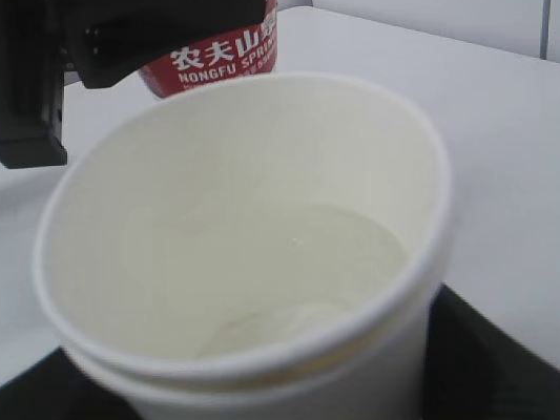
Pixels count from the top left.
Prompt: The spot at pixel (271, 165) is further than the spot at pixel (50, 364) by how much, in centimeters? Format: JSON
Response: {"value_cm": 3.5}

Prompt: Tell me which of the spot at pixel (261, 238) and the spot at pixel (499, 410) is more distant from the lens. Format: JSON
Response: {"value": "spot at pixel (261, 238)"}

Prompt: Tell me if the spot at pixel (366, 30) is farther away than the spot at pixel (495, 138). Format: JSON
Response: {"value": true}

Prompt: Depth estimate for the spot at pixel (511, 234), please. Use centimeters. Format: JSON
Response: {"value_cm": 26.2}

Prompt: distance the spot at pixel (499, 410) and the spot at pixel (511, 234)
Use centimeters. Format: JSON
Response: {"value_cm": 20.3}

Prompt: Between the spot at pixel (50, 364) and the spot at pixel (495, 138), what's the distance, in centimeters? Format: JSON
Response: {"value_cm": 32.3}

